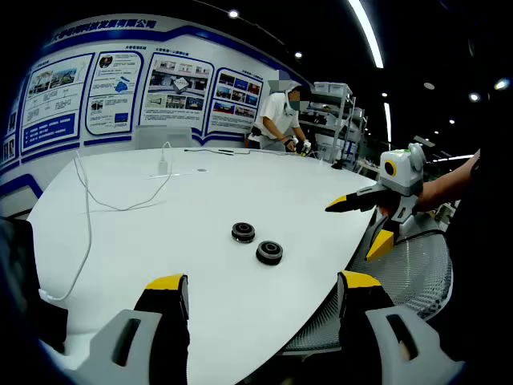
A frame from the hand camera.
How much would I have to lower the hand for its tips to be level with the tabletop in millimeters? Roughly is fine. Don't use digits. Ninety-nine millimetres.
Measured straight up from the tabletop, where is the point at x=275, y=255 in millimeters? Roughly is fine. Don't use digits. Eighteen millimetres.
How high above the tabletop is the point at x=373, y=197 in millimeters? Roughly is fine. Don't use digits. One hundred thirty-three millimetres.
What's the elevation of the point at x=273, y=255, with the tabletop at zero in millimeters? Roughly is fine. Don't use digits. Eighteen millimetres.
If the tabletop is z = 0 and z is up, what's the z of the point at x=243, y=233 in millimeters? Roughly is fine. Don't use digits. Eighteen millimetres.
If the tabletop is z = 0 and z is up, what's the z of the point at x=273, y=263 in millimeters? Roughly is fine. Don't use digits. Zero millimetres.
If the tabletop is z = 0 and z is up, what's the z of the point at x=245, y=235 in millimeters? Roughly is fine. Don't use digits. Seventeen millimetres.
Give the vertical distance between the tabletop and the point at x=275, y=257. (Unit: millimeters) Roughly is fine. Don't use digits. Sixteen millimetres.
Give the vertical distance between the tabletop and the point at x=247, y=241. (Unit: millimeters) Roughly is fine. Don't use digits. Zero millimetres.
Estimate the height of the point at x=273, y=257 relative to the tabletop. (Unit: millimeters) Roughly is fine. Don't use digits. Sixteen millimetres.
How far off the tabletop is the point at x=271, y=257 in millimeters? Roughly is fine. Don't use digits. Sixteen millimetres.
